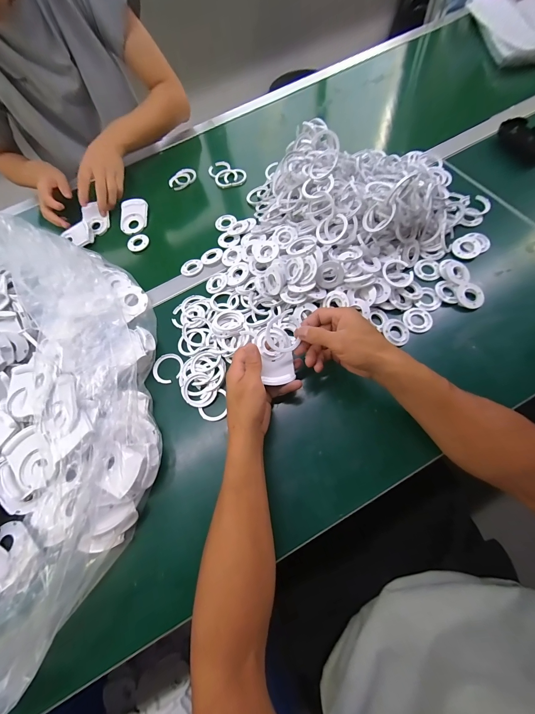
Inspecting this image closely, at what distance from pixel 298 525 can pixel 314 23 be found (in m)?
2.610

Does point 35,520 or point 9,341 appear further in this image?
point 9,341

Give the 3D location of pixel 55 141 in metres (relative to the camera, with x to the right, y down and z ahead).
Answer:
(-0.517, -0.524, 0.671)

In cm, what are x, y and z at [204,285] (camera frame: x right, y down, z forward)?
(-11.6, -13.3, 51.3)

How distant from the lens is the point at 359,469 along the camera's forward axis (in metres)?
0.368

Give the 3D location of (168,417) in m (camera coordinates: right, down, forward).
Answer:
(-0.154, 0.094, 0.429)

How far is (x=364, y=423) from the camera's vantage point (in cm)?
39.5

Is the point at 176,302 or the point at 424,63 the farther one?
the point at 424,63

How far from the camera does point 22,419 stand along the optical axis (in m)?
0.395

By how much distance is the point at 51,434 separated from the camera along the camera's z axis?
1.266 ft

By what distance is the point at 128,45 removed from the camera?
590 mm

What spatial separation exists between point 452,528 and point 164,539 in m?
0.502

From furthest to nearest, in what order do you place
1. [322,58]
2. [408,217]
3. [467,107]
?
1. [322,58]
2. [467,107]
3. [408,217]

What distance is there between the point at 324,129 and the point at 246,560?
2.070ft

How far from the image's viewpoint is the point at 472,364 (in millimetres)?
404

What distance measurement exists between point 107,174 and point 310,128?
0.426 meters

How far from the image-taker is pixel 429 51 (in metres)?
0.877

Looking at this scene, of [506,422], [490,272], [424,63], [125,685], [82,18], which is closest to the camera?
[506,422]

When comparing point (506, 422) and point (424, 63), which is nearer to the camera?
point (506, 422)

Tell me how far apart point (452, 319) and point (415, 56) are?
102.1 centimetres

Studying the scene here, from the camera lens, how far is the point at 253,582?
283mm

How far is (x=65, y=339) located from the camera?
0.409 meters

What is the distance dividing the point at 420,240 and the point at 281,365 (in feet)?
1.138
